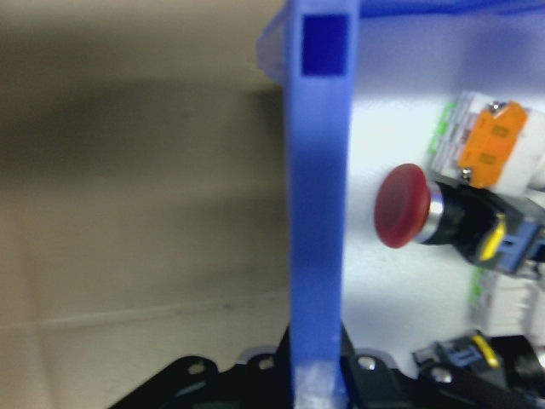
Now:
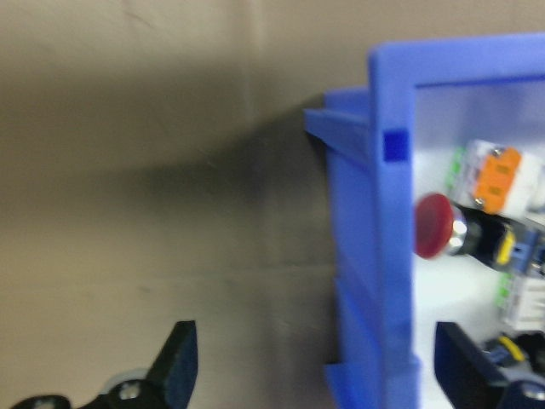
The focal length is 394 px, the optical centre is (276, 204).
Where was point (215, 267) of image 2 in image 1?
[193, 274]
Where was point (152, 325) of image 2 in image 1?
[119, 333]
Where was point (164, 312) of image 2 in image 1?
[134, 319]
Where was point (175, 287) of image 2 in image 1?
[149, 294]
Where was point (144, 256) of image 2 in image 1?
[116, 262]
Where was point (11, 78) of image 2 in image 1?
out of view
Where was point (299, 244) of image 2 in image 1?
[279, 252]
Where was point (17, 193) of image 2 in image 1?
out of view
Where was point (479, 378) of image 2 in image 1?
on the gripper
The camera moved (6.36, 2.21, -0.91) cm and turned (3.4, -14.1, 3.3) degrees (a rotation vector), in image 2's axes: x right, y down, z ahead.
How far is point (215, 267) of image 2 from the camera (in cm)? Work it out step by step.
Match in image 1: (193, 274)
Lens distortion: small
With the camera's turn undone = (193, 274) rotated by (-3.4, 14.1, -3.3) degrees = (296, 299)
Shift in x = 296 − 215 = 81 px
Pixels from centre = 296 − 276 = 20 px
Depth = (focal length × move right − pixels from centre × move ahead) ÷ shift = (394 × 6.36 − 20 × (-0.91)) ÷ 81 = (2505.84 − (-18.2)) ÷ 81 = 2524.04 ÷ 81 = 31.2 cm
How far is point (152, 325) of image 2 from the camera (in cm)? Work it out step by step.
Match in image 1: (119, 333)
Lens distortion: small
With the camera's turn undone = (119, 333) rotated by (-3.4, 14.1, -3.3) degrees = (229, 356)
Shift in x = 229 − 152 = 77 px
Pixels from centre = 229 − 276 = -47 px
Depth = (focal length × move right − pixels from centre × move ahead) ÷ shift = (394 × 6.36 − (-47) × (-0.91)) ÷ 77 = (2505.84 − 42.77) ÷ 77 = 2463.07 ÷ 77 = 32.0 cm
